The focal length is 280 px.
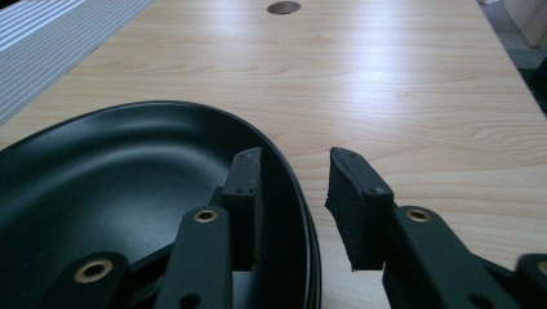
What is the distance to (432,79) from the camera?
0.855 feet

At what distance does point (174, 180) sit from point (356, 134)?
14.2cm

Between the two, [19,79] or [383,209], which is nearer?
[383,209]

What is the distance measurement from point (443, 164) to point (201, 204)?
6.63 inches

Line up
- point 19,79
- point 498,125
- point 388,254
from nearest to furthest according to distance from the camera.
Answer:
point 388,254
point 498,125
point 19,79

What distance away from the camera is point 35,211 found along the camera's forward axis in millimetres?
179

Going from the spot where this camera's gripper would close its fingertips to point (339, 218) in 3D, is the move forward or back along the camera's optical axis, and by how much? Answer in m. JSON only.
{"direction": "back", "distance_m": 0.018}

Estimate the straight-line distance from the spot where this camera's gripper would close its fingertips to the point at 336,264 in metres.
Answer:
0.078

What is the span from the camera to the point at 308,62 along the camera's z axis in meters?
0.300

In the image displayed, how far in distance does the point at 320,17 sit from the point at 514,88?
23.2 cm

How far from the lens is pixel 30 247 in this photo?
0.548 feet

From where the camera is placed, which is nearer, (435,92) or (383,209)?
(383,209)

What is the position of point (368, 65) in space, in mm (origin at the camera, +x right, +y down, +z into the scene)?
(98, -92, 286)

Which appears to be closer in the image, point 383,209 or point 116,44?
point 383,209

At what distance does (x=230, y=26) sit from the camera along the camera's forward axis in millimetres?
381

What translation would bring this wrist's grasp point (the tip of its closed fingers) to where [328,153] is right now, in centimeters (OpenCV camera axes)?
(3.3, -0.7, 10.1)

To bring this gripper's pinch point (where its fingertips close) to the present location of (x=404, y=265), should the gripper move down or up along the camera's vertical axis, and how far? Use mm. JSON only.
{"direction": "down", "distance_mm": 19}

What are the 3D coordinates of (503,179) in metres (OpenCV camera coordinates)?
(0.152, 0.017, 0.183)

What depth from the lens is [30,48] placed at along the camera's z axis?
39.4 centimetres

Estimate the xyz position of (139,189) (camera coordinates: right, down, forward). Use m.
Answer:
(-0.091, 0.024, 0.190)

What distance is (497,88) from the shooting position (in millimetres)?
243

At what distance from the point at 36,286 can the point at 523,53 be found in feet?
6.005

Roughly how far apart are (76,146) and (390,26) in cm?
34.7

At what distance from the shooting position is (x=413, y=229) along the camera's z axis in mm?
65

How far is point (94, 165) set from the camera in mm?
199

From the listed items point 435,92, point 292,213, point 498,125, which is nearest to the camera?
point 292,213

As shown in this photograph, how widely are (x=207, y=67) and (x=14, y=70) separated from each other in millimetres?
258
